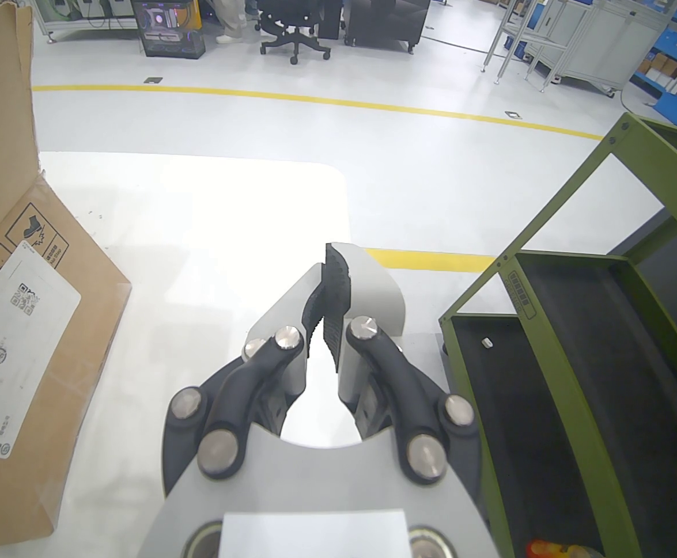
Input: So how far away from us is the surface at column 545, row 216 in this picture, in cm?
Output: Roughly 53.6 cm.
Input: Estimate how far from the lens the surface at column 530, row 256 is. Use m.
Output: Roughly 0.630 m.
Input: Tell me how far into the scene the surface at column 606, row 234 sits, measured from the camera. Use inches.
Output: Roughly 57.7 in.
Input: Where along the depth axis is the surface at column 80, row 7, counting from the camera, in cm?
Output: Roughly 202.9 cm.
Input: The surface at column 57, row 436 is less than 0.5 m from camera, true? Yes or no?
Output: Yes.
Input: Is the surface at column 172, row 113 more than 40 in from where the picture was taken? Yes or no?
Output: Yes.
